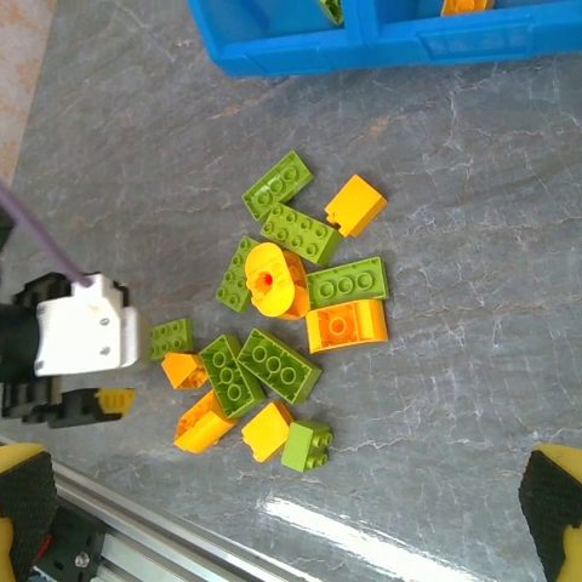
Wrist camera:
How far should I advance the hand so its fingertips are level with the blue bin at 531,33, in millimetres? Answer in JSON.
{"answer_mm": 270}
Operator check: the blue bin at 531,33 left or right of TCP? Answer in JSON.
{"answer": "right"}
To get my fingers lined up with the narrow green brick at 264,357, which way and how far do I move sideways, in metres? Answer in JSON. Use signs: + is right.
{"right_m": -0.017}
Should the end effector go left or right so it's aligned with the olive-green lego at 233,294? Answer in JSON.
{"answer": "left"}
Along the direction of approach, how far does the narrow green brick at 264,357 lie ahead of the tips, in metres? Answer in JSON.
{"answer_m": 0.259}
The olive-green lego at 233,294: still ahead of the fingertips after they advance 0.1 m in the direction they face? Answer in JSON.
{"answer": true}
